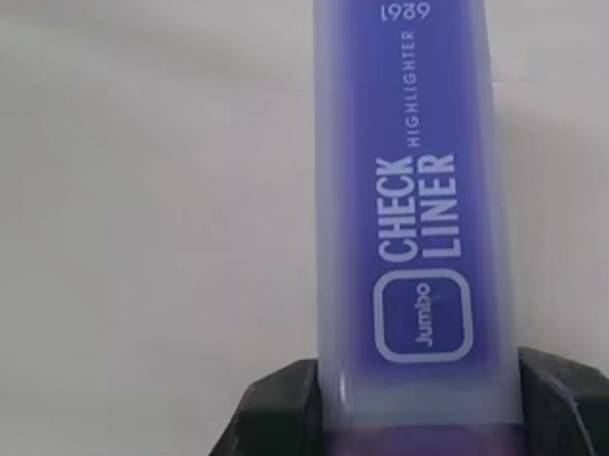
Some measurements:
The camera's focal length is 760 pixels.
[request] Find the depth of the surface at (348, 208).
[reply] 93 mm.
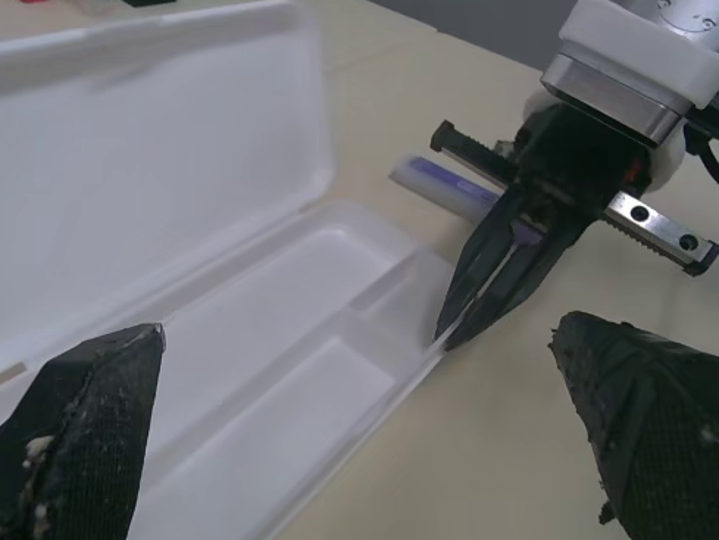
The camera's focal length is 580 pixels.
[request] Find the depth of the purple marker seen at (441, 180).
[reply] 397 mm.
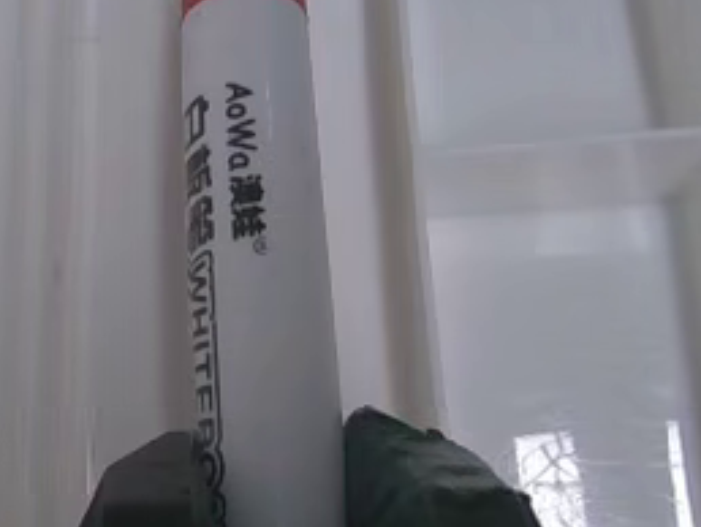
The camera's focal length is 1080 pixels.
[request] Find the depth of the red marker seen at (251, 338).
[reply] 100 mm.
